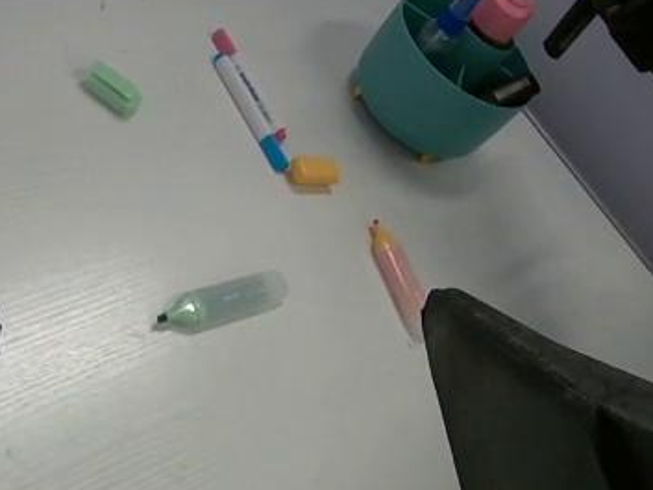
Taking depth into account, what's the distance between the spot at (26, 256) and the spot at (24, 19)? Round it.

Around 21 centimeters.

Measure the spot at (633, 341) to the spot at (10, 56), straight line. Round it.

Close to 60 centimeters.

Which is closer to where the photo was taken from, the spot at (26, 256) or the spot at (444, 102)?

The spot at (26, 256) is in front.

